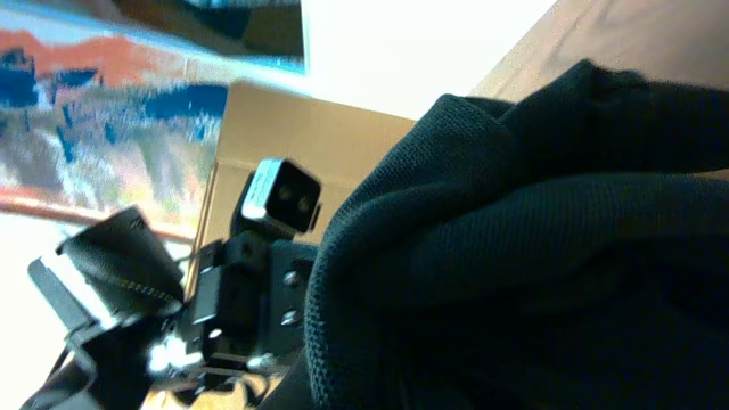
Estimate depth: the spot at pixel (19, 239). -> 1047 mm
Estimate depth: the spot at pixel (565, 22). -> 472 mm
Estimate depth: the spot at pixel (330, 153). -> 1071 mm
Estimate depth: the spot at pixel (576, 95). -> 80 mm
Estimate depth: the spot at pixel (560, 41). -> 472 mm
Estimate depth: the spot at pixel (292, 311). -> 181 mm
